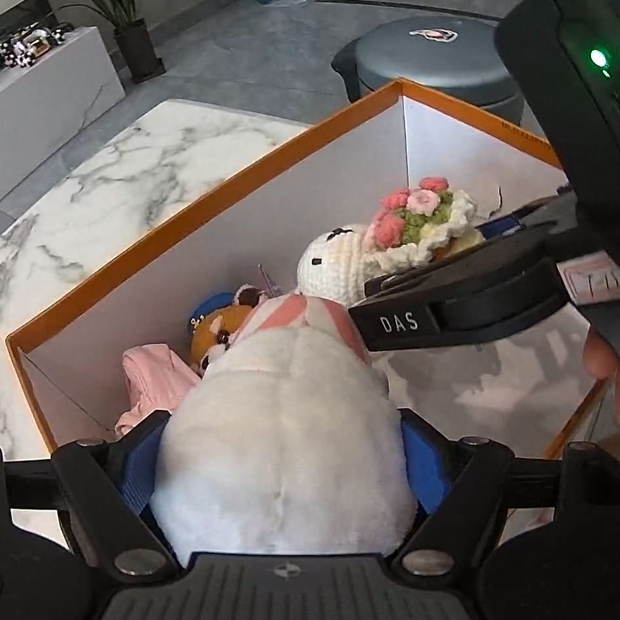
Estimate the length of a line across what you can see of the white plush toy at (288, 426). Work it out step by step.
Actual size ≈ 6.0 cm
Endpoints: (163, 434), (399, 420)
Size in pixels = √((399 − 163)² + (434 − 420)²) = 236 px
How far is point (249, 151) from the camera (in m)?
0.46
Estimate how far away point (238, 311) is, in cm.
26.0
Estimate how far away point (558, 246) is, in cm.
10.2
